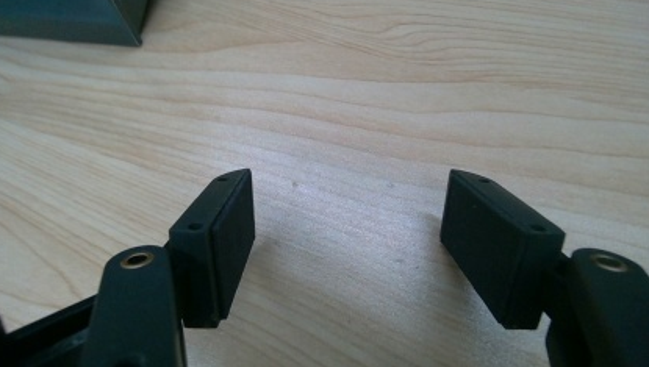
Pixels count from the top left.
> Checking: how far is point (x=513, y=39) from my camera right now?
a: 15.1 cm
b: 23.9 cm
a
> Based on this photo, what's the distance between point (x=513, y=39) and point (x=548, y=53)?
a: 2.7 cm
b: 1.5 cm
b
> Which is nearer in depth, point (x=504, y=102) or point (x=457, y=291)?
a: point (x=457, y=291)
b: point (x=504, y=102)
a
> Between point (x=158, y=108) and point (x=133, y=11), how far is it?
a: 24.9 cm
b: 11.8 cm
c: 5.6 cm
c
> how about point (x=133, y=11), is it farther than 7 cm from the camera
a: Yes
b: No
a
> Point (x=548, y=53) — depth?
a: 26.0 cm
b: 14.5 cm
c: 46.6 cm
b
